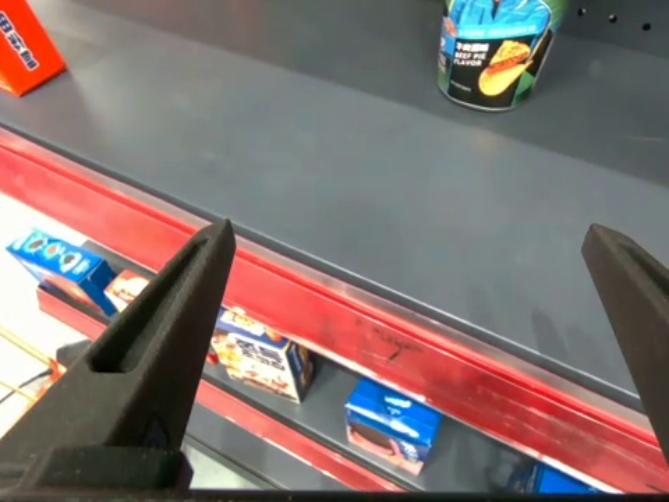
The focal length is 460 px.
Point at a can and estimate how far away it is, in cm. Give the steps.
Location: (498, 32)
Opposite edges: (439, 55), (545, 55)
Size in pixels = 545 - 439 = 106 px
Real size ≈ 7.0 cm
Distance from the camera = focal length * real size / size in pixels = 460 * 7.0 / 106 = 30.4 cm
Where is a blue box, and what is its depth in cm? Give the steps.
Location: (392, 424)
Opposite edges: (346, 403), (431, 445)
Size in pixels = sqrt((431 - 346)^2 + (445 - 403)^2) = 95 px
Real size ≈ 8.9 cm
Distance from the camera = focal length * real size / size in pixels = 460 * 8.9 / 95 = 43.1 cm
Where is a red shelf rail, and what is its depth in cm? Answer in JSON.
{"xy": [538, 412], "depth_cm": 23.2}
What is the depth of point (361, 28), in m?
0.389
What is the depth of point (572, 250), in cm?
26.3
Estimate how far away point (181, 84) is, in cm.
33.3
